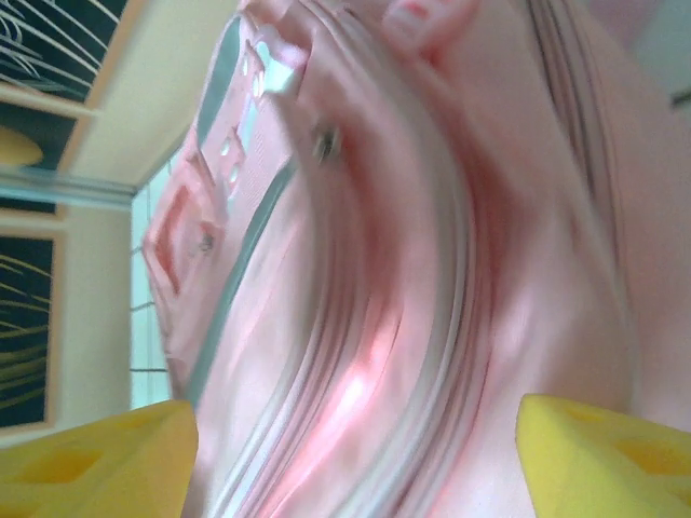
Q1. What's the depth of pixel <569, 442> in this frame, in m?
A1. 0.075 metres

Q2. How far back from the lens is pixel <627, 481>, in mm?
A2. 62 millimetres

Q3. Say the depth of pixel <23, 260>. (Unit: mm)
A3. 704 millimetres

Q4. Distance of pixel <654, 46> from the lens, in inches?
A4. 6.6 inches

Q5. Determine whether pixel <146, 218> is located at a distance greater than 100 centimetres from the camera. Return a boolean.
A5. False

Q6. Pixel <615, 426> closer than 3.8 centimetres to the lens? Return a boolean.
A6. False

